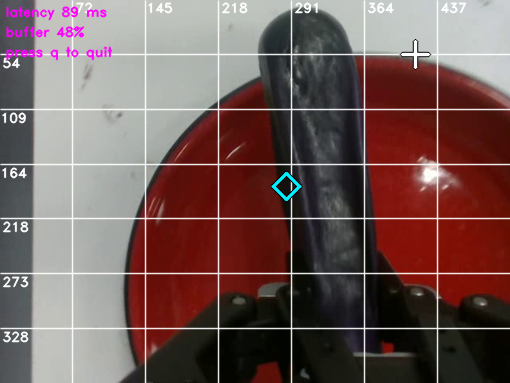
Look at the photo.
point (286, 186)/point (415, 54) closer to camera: point (286, 186)
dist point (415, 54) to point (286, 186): 17 centimeters
